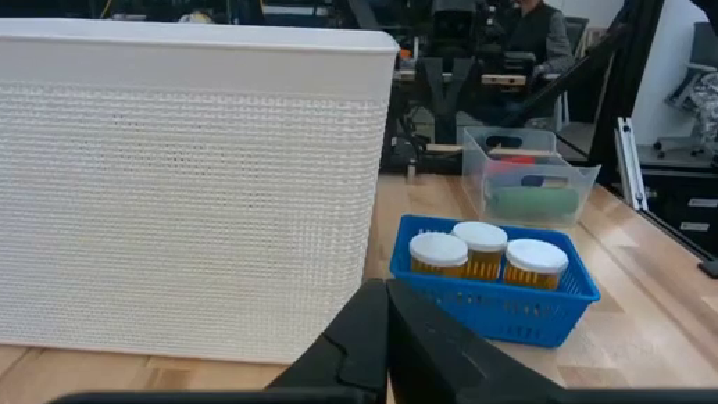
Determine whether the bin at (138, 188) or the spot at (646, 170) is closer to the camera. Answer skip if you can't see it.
bin at (138, 188)
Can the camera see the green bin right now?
Nope.
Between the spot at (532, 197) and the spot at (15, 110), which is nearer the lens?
spot at (15, 110)
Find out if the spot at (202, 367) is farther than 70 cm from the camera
Nope.
